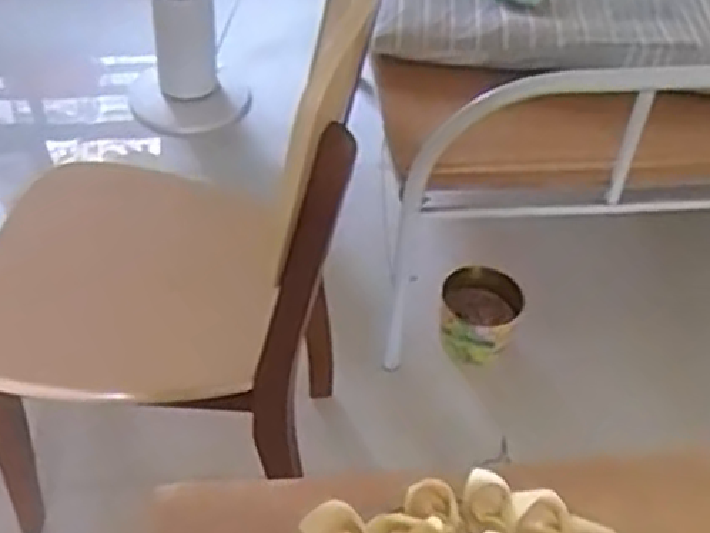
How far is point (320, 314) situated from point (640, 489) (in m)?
0.928

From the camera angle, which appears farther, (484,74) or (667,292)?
(667,292)

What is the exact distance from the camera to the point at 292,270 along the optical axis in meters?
1.014

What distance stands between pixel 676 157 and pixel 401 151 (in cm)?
48.1

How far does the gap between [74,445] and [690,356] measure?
1.425 meters

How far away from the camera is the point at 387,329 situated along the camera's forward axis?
5.617 ft

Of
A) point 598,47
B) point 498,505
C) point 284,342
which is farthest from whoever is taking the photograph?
point 598,47

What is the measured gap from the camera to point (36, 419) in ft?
4.781

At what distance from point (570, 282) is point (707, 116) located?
2.354ft

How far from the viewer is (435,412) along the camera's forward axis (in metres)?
1.946

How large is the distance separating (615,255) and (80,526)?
1.400 m

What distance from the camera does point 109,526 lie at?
1498 millimetres

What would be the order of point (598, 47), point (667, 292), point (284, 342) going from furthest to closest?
point (667, 292) > point (598, 47) > point (284, 342)

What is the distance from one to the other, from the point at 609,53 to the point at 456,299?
54.0 centimetres

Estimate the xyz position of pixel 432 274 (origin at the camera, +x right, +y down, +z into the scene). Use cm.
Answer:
(14.3, 1.4, 171.1)

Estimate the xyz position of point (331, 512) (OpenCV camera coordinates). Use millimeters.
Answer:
(-16, 161, 605)

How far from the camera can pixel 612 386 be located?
2277mm

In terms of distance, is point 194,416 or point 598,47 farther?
point 598,47

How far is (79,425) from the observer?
1.466 metres

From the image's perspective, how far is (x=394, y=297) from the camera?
1.628 m

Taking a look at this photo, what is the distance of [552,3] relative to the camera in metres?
1.746

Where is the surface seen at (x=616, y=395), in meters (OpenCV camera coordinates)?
(0.633, 0.313, 2.276)
